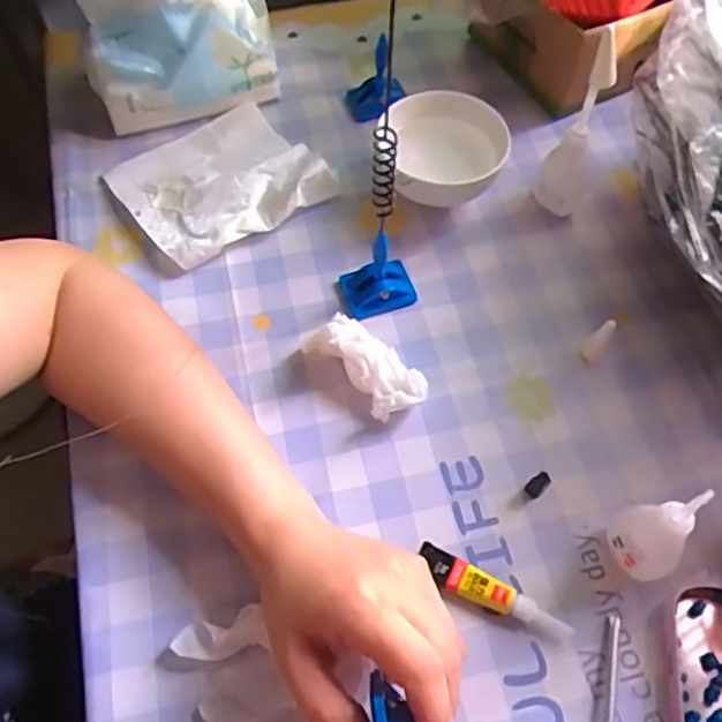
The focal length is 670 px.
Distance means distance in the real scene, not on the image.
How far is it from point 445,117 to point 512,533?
0.29 m

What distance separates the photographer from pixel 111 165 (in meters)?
0.49

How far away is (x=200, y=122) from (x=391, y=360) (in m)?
0.26

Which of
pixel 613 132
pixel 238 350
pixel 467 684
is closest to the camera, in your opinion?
pixel 467 684

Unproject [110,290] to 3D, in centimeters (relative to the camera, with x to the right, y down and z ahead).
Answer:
(-14.8, -4.2, 39.6)

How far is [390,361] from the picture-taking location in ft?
1.30

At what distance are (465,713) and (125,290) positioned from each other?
0.29 meters

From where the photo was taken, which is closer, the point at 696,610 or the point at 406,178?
the point at 696,610

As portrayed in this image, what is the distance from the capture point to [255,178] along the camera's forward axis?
47.3 centimetres

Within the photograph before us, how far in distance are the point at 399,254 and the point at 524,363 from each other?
0.382ft

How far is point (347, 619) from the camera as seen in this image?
0.884 ft

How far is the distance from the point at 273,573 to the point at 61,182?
32.5 cm

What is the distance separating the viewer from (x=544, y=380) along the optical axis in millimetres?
414

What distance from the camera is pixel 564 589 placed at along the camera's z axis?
35.4 centimetres

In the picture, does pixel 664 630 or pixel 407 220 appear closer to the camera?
pixel 664 630

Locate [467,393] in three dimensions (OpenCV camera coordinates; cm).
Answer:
(6.6, 2.0, 41.2)

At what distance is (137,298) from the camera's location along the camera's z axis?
0.39m

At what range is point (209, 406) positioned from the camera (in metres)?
0.36

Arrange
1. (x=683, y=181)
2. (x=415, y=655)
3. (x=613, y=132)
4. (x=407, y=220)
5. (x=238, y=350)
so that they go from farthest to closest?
(x=613, y=132) → (x=407, y=220) → (x=238, y=350) → (x=683, y=181) → (x=415, y=655)

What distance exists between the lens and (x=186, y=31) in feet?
1.64

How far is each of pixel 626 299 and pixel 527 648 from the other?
228 millimetres

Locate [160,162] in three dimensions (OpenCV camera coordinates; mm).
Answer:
(-149, -148, 498)

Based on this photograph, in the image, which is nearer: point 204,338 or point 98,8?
point 204,338
